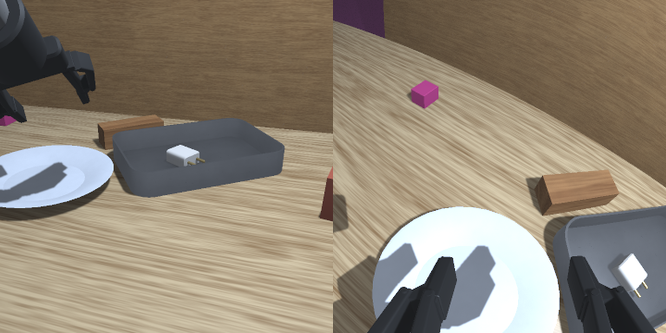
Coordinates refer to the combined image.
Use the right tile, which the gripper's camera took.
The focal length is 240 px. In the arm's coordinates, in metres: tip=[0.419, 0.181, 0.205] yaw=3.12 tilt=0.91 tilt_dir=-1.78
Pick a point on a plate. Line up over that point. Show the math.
Plate: at (485, 270)
Spot straight below the gripper: (489, 287)
Error right in the image ≈ -0.004 m
Error up in the image ≈ 0.019 m
Image right, in the arm's axes = (cos(yaw), sin(yaw)) = (cos(3.12), sin(3.12)) = (-1.000, 0.022)
Image up, in the arm's axes = (-sin(yaw), cos(yaw)) = (-0.022, -1.000)
Move = error right * image right + error up * image up = -0.004 * (-1.000, 0.022) + 0.019 * (-0.022, -1.000) = (0.004, -0.019) m
Goal = tip + move = (0.419, 0.181) + (0.004, -0.019) = (0.423, 0.162) m
Distance to move = sqrt(0.004^2 + (-0.019)^2) = 0.019 m
Lined up before moving (within 0.02 m)? 0.019 < 0.02, so yes
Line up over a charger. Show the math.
Charger: at (630, 273)
Spot straight below the gripper: (489, 287)
Error right in the image ≈ 0.176 m
Error up in the image ≈ 0.008 m
Image right, in the arm's axes = (cos(yaw), sin(yaw)) = (cos(3.12), sin(3.12)) = (-1.000, 0.022)
Image up, in the arm's axes = (-sin(yaw), cos(yaw)) = (-0.022, -1.000)
Move = error right * image right + error up * image up = 0.176 * (-1.000, 0.022) + 0.008 * (-0.022, -1.000) = (-0.176, -0.004) m
Goal = tip + move = (0.419, 0.181) + (-0.176, -0.004) = (0.243, 0.177) m
Distance to move = sqrt((-0.176)^2 + (-0.004)^2) = 0.176 m
Lined up before moving (within 0.02 m)? 0.176 >= 0.02, so no
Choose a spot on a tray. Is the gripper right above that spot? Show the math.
Tray: at (651, 246)
Spot straight below the gripper: (489, 287)
Error right in the image ≈ 0.249 m
Error up in the image ≈ 0.048 m
Image right, in the arm's axes = (cos(yaw), sin(yaw)) = (cos(3.12), sin(3.12)) = (-1.000, 0.022)
Image up, in the arm's axes = (-sin(yaw), cos(yaw)) = (-0.022, -1.000)
Move = error right * image right + error up * image up = 0.249 * (-1.000, 0.022) + 0.048 * (-0.022, -1.000) = (-0.250, -0.043) m
Goal = tip + move = (0.419, 0.181) + (-0.250, -0.043) = (0.169, 0.138) m
Distance to move = sqrt((-0.250)^2 + (-0.043)^2) = 0.254 m
Lined up (within 0.02 m)? 0.254 >= 0.02, so no
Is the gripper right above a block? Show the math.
Block: at (574, 192)
Spot straight below the gripper: (489, 287)
Error right in the image ≈ 0.101 m
Error up in the image ≈ 0.115 m
Image right, in the arm's axes = (cos(yaw), sin(yaw)) = (cos(3.12), sin(3.12)) = (-1.000, 0.022)
Image up, in the arm's axes = (-sin(yaw), cos(yaw)) = (-0.022, -1.000)
Move = error right * image right + error up * image up = 0.101 * (-1.000, 0.022) + 0.115 * (-0.022, -1.000) = (-0.104, -0.113) m
Goal = tip + move = (0.419, 0.181) + (-0.104, -0.113) = (0.315, 0.068) m
Distance to move = sqrt((-0.104)^2 + (-0.113)^2) = 0.154 m
Lined up (within 0.02 m)? 0.154 >= 0.02, so no
